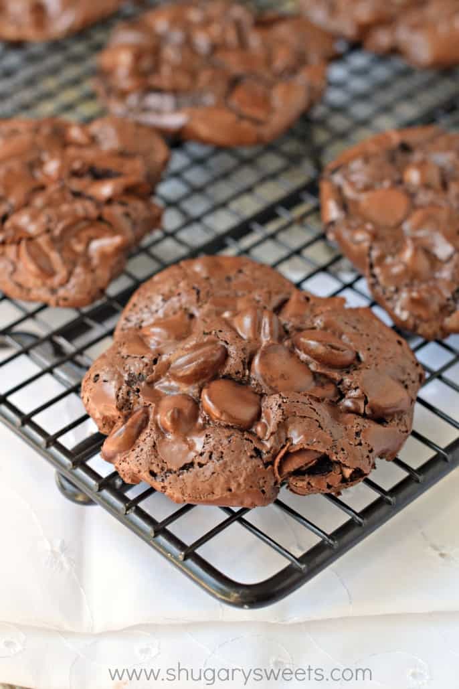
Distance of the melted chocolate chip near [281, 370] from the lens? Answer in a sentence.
It's about 287 mm away.

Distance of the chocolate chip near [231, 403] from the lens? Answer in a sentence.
It's about 279 mm away.

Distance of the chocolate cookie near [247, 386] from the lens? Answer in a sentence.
It's about 286 mm away.

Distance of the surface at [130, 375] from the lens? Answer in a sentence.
It's about 292 mm away.

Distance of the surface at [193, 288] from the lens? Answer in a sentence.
It's about 312 mm away.

